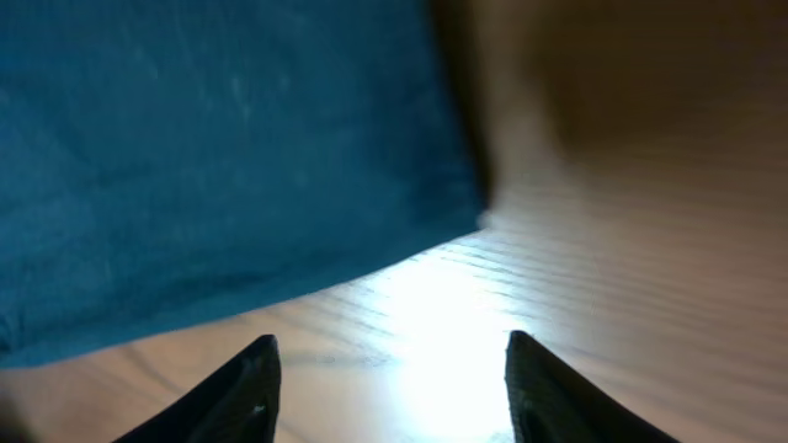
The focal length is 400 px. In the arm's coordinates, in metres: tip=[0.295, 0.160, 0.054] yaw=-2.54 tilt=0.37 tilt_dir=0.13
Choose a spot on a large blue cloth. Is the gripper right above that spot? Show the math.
Large blue cloth: pixel (237, 164)
Going straight down, the gripper lands at: (447, 267)
Offset right in the image ≈ -0.087 m
Offset up in the image ≈ 0.037 m
Image right, in the arm's axes = (cos(yaw), sin(yaw)) = (cos(-2.54), sin(-2.54)) = (-0.824, -0.566)
Image up, in the arm's axes = (-sin(yaw), cos(yaw)) = (0.566, -0.824)
Move = offset right · image right + offset up · image up = -0.087 · (-0.824, -0.566) + 0.037 · (0.566, -0.824) = (0.093, 0.019) m
Goal = tip + move = (0.295, 0.160) + (0.093, 0.019) = (0.388, 0.179) m
Length of the move = √(0.093² + 0.019²) = 0.095 m
Lined up (within 0.02 m)? 0.095 ≥ 0.02, so no
